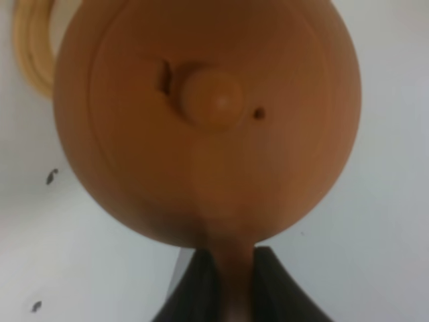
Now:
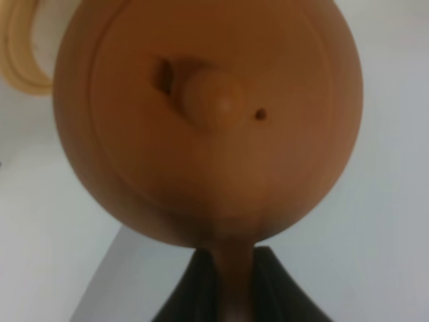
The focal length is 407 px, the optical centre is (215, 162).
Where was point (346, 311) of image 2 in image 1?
out of view
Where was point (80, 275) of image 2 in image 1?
[161, 263]
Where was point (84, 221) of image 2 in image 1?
hidden
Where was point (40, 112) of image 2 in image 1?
hidden
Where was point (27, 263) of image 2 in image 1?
[107, 257]
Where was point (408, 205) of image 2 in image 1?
out of view
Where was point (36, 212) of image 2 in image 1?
[103, 210]
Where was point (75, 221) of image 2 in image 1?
hidden
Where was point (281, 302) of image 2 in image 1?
on the gripper
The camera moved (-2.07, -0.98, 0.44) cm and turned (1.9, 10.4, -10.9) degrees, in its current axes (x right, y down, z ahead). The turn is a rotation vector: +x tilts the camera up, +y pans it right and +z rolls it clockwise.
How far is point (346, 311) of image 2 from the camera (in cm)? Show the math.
Same point in image 1: out of view, so can't triangulate
Estimated depth ≈ 40.6 cm
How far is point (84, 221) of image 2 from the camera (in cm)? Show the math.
Same point in image 1: hidden, so can't triangulate
Estimated depth ≈ 33.7 cm
